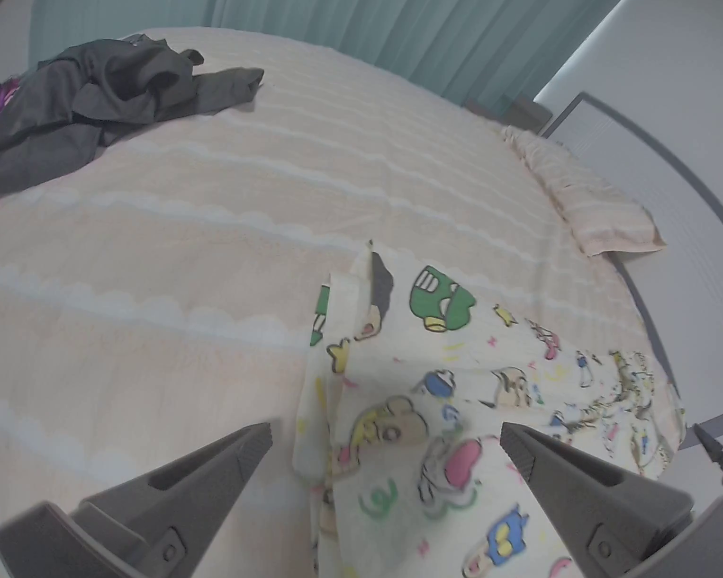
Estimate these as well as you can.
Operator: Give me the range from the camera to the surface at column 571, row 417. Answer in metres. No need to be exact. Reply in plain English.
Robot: Looks like 0.14 metres.
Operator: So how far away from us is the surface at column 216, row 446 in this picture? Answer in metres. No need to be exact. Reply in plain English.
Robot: Close to 0.06 metres.
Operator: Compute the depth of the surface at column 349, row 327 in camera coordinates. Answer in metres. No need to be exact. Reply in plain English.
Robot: Its depth is about 0.13 metres.
